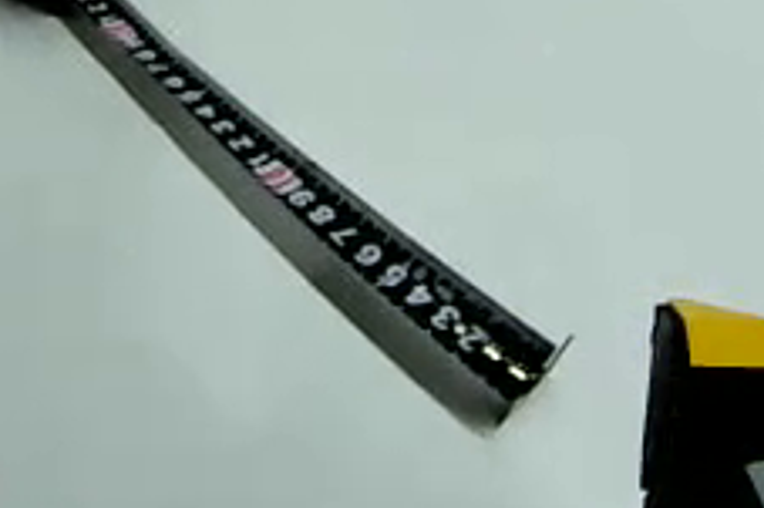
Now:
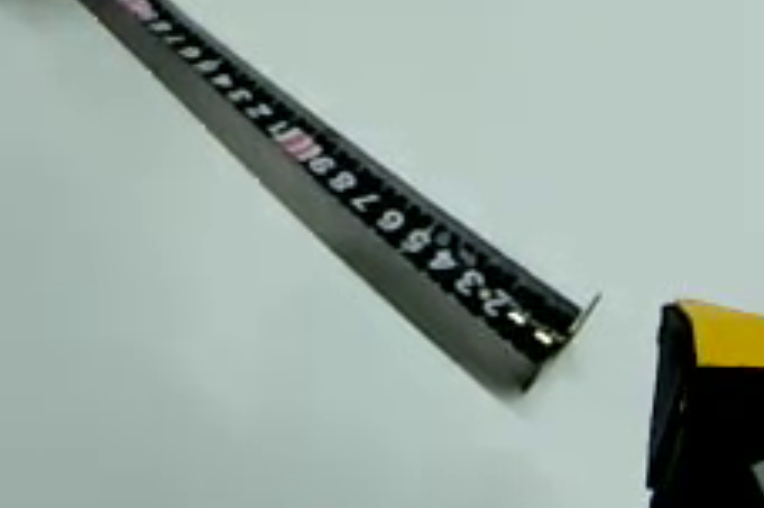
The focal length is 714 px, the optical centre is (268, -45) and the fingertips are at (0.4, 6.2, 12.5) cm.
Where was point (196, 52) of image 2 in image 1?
[180, 81]
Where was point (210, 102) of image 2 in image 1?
[192, 132]
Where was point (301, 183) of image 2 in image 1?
[280, 215]
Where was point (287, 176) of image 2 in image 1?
[267, 208]
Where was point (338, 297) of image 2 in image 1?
[316, 327]
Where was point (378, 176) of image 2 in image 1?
[357, 210]
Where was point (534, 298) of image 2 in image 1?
[509, 335]
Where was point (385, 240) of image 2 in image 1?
[361, 274]
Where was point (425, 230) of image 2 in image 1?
[402, 265]
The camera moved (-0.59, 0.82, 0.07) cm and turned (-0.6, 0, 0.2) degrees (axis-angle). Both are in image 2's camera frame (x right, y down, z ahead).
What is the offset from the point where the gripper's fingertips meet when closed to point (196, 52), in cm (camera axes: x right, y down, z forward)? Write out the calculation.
Same point in image 1: (180, 81)
Lens distortion: too large to triangulate
Depth ≈ 25.4 cm
Right of the camera = (x - centre x) × depth / focal length = (196 - 268) × 25.4 / 714 = -2.6 cm
Down from the camera = (y - centre y) × depth / focal length = (52 - (-45)) × 25.4 / 714 = 3.5 cm
From the fingertips = (right, down, depth) - fingertips = (-2.6, 3.5, 25.4) - (0.4, 6.2, 12.5) = (-3.0, -2.7, 12.9) cm
Is that point where the fingertips would close? no
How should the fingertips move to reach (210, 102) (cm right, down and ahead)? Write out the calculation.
Same point in image 1: (192, 132)
Lens distortion: too large to triangulate
Depth ≈ 23.5 cm
Right of the camera = (x - centre x) × depth / focal length = (210 - 268) × 23.5 / 714 = -1.9 cm
Down from the camera = (y - centre y) × depth / focal length = (102 - (-45)) × 23.5 / 714 = 4.8 cm
From the fingertips = (right, down, depth) - fingertips = (-1.9, 4.8, 23.5) - (0.4, 6.2, 12.5) = (-2.3, -1.4, 11.0) cm
Is that point where the fingertips would close? no
